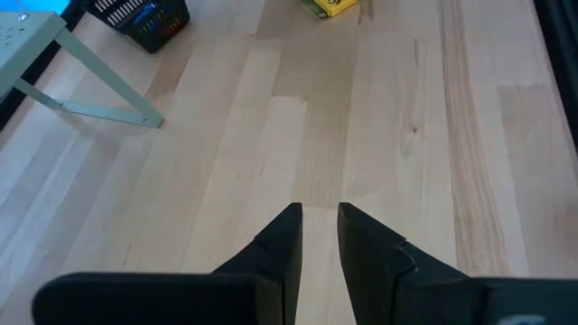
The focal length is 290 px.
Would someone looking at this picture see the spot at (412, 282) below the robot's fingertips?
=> yes
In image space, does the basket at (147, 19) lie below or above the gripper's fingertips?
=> above
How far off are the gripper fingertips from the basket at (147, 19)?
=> 43.5 cm
